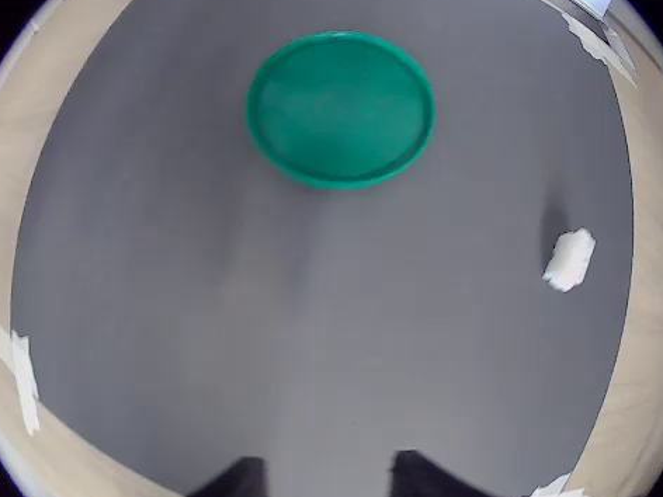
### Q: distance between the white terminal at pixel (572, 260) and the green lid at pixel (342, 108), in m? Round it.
About 0.13 meters apart.

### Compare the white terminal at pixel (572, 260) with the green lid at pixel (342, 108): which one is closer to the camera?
The white terminal, I think.

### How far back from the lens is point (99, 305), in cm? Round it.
16 centimeters, roughly.

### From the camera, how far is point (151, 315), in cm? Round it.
Around 16 centimeters.

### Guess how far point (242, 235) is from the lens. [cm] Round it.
17 centimeters, roughly.

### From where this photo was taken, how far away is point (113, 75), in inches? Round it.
Approximately 7 inches.

